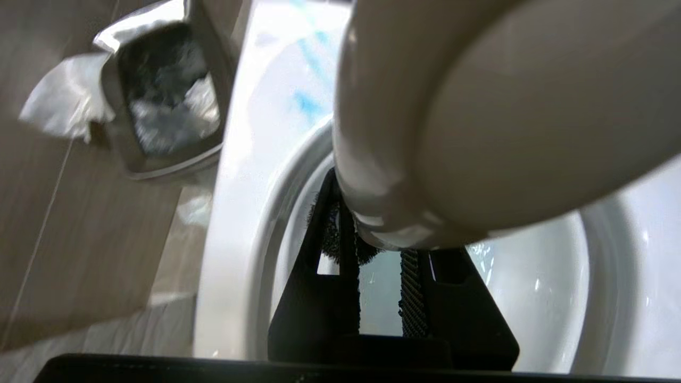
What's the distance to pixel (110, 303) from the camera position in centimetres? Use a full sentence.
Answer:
The scene depth at pixel (110, 303) is 63.6 cm.
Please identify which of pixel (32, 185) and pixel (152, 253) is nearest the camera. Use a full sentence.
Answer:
Of pixel (32, 185) and pixel (152, 253), the camera is closer to pixel (32, 185).
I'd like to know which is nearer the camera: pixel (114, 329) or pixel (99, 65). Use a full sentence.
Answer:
Comparing how far pixel (114, 329) and pixel (99, 65) are from the camera, the nearer is pixel (99, 65).
